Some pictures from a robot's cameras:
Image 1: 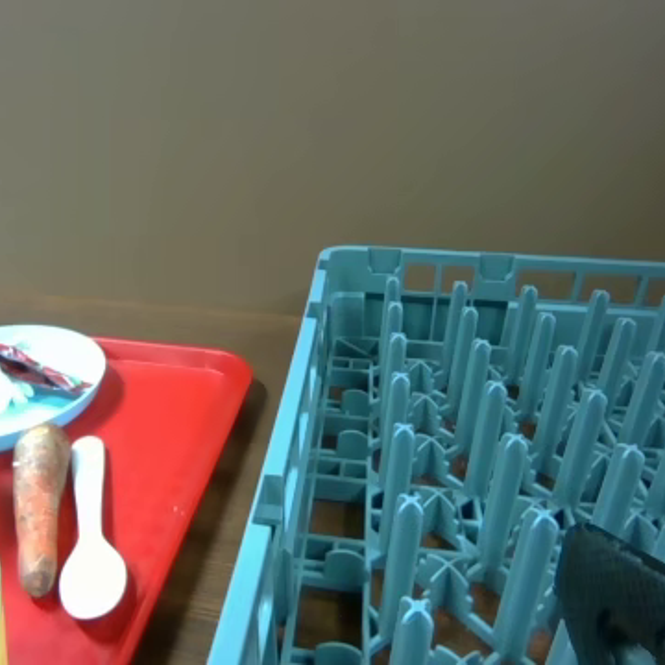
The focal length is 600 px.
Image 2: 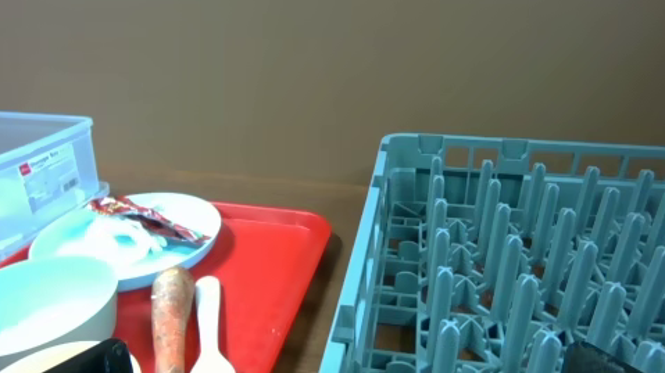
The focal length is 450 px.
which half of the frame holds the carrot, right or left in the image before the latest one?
left
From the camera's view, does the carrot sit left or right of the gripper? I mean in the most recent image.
left
